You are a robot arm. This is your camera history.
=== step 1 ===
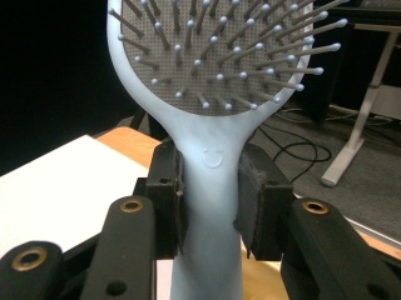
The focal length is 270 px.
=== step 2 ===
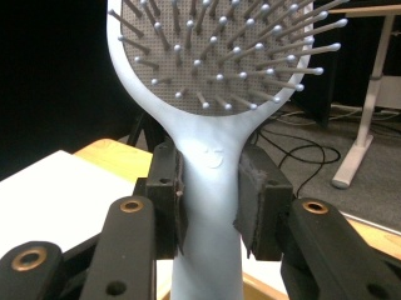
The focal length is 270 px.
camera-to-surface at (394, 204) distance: 118 cm.
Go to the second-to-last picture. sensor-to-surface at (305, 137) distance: 177 cm.
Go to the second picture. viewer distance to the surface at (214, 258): 9 cm.
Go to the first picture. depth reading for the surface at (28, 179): 45 cm.
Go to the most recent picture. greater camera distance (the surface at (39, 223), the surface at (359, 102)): The surface at (359, 102).
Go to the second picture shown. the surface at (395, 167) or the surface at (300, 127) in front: The surface at (395, 167).
